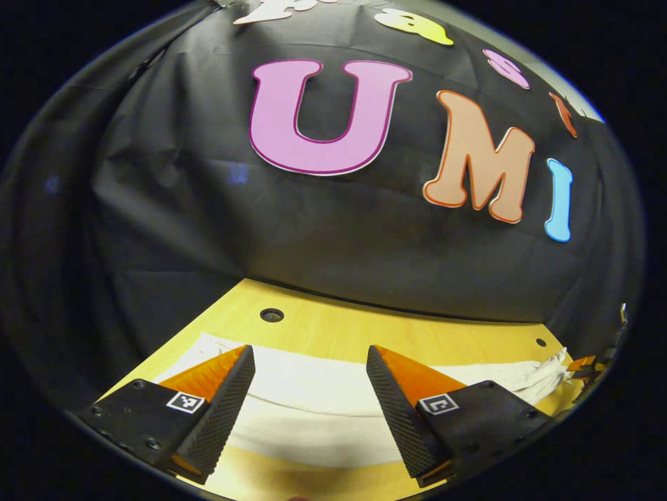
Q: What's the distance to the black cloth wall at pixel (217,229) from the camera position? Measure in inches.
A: It's roughly 18.0 inches from the lens.
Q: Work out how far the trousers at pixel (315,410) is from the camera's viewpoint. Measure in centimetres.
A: The depth is 24.4 centimetres.
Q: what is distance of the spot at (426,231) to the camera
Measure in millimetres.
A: I'd estimate 412 millimetres.
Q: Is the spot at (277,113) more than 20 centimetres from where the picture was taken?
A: yes
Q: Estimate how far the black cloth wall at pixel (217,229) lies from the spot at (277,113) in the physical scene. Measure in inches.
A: My estimate is 12.4 inches.
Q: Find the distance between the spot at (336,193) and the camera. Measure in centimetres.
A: It's about 39.5 centimetres away.
